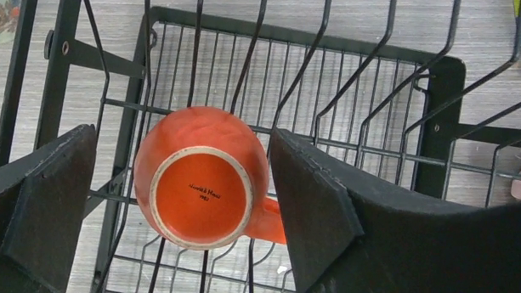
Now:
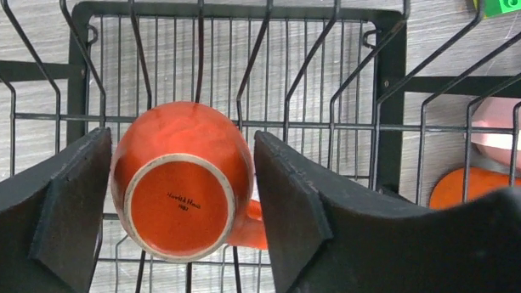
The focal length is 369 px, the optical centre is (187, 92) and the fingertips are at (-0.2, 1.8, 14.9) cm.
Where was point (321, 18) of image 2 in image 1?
[376, 55]
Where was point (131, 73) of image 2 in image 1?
[183, 81]
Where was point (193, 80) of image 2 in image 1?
[242, 97]
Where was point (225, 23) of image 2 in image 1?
[281, 47]
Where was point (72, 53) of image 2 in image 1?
[138, 52]
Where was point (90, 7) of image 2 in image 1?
[157, 12]
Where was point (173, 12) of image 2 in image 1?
[234, 28]
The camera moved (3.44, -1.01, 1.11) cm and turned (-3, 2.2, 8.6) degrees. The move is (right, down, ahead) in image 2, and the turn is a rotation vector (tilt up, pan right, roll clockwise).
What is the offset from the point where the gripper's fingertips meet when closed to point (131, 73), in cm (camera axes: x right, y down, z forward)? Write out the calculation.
Same point in image 1: (183, 81)
Lens distortion: small
With the camera's turn undone = (183, 81) rotated by (3, -2.2, -8.6) degrees = (166, 63)
Disparity in x = 166 - 131 = 35 px
Pixels from centre = 166 - 187 = -21 px
Depth = (focal length * move right - pixels from centre * move ahead) / disparity = (369 * 3.44 - (-21) * 1.11) / 35 = (1269.36 - (-23.31)) / 35 = 1292.67 / 35 = 36.9 cm
Right of the camera = (x - centre x) * depth / focal length = (131 - 187) * 36.9 / 369 = -5.6 cm
Down from the camera = (y - centre y) * depth / focal length = (73 - 92) * 36.9 / 369 = -1.9 cm
Offset = (right, down, depth) - fingertips = (-5.6, -1.9, 36.9) - (-0.2, 1.8, 14.9) = (-5.4, -3.7, 22.0) cm
Between the fingers? no
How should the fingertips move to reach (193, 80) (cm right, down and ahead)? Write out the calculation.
Same point in image 1: (242, 97)
Lens distortion: small
With the camera's turn undone = (242, 97) rotated by (3, -2.2, -8.6) degrees = (226, 71)
Disparity in x = 226 - 193 = 33 px
Pixels from centre = 226 - 187 = 39 px
Depth = (focal length * move right - pixels from centre * move ahead) / disparity = (369 * 3.44 - 39 * 1.11) / 33 = (1269.36 - 43.29) / 33 = 1226.07 / 33 = 37.2 cm
Right of the camera = (x - centre x) * depth / focal length = (193 - 187) * 37.2 / 369 = 0.6 cm
Down from the camera = (y - centre y) * depth / focal length = (80 - 92) * 37.2 / 369 = -1.2 cm
Offset = (right, down, depth) - fingertips = (0.6, -1.2, 37.2) - (-0.2, 1.8, 14.9) = (0.8, -3.0, 22.3) cm
Between the fingers? no
